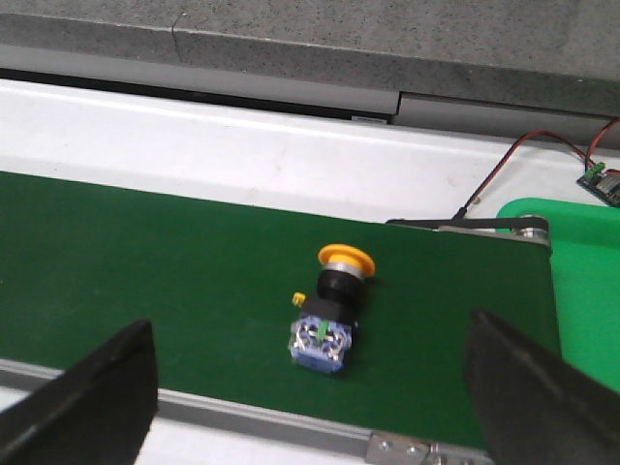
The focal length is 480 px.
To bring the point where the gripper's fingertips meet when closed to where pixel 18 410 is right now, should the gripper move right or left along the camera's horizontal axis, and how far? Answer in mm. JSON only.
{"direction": "left", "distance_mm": 48}

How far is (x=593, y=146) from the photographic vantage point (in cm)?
46.5

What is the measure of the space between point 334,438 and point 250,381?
0.06 metres

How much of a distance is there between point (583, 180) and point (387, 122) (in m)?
0.20

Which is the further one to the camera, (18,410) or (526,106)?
(526,106)

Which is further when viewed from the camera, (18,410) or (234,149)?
(234,149)

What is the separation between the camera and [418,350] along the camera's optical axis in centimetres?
29.8

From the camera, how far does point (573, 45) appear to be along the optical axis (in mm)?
446

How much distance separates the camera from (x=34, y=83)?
57.0cm

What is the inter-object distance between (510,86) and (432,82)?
0.07m

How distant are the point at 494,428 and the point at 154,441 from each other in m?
0.29

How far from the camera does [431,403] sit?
27.9 cm

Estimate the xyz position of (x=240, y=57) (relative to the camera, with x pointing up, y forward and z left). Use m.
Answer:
(0.162, 0.473, 0.065)

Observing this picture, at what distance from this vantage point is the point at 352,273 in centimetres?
29.9

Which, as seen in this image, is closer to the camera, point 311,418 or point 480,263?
point 311,418

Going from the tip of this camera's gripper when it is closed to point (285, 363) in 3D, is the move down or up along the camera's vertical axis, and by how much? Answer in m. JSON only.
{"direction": "down", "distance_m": 0.056}

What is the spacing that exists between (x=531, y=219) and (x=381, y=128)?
209mm

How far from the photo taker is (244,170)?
19.04 inches

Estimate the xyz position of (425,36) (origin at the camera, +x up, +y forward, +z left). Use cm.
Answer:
(17.6, 45.6, -11.3)

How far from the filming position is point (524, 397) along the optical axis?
8.8 cm

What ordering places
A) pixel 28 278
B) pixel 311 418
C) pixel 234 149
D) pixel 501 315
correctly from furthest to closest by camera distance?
pixel 234 149 > pixel 28 278 > pixel 501 315 > pixel 311 418

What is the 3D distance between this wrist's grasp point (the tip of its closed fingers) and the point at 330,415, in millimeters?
179

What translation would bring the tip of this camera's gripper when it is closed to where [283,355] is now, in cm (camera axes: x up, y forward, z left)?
(-5.1, 18.1, 1.8)

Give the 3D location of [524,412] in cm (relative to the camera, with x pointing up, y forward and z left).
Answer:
(-3.5, 8.8, -4.0)

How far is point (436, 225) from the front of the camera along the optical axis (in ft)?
1.20

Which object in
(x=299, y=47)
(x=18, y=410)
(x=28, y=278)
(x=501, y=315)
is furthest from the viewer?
(x=299, y=47)

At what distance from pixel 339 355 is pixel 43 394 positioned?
8.42 inches
